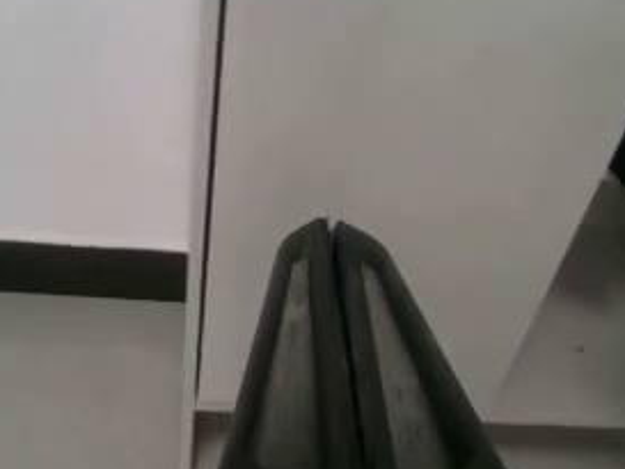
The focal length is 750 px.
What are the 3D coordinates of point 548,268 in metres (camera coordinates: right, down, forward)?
(0.158, 0.024, 0.515)

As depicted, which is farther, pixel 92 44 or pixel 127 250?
pixel 127 250

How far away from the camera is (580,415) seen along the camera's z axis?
2.137 ft

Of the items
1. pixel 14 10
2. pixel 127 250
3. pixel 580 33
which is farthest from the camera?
pixel 127 250

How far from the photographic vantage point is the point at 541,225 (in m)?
0.490

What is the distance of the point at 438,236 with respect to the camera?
483 millimetres

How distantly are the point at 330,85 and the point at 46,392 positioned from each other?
1.602 ft

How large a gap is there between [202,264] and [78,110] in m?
0.312

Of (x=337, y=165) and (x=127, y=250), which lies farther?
(x=127, y=250)

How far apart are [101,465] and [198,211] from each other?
362mm

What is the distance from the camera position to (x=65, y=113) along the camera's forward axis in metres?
0.704

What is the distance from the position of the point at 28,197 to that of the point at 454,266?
46.6 centimetres

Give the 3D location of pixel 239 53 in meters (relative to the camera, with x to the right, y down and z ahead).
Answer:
(-0.038, -0.091, 0.384)

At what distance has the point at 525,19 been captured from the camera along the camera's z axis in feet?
1.305

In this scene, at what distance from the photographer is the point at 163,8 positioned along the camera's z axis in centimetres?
65.4

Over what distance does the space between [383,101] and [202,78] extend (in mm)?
99

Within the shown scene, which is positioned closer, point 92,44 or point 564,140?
point 564,140

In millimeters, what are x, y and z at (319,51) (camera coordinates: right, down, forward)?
(3, -93, 391)

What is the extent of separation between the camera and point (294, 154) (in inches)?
16.87

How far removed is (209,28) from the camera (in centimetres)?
37.0

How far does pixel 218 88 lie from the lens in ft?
1.299

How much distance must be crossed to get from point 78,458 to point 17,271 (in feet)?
0.762

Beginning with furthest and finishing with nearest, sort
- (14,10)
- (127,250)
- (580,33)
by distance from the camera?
(127,250)
(14,10)
(580,33)
